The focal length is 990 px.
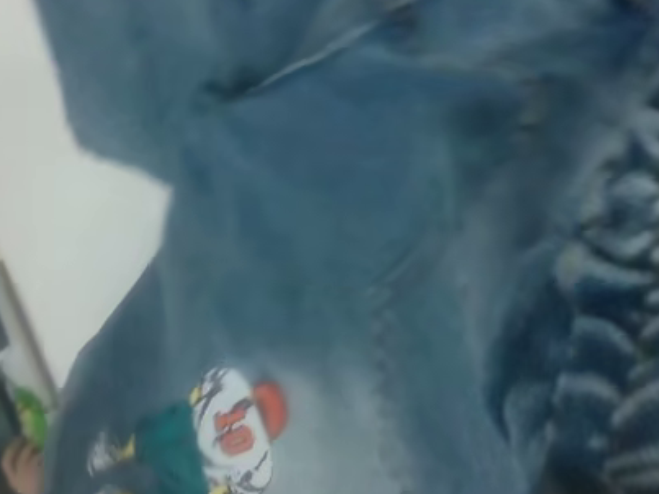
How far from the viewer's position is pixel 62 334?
2.755ft

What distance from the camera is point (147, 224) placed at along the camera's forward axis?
544 millimetres

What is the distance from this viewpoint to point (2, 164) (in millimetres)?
841

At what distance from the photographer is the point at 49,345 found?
2.991 ft

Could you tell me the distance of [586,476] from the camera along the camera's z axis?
12.2 centimetres

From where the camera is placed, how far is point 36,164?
2.395ft

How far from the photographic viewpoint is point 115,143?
462 millimetres

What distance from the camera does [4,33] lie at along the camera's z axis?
2.304 feet
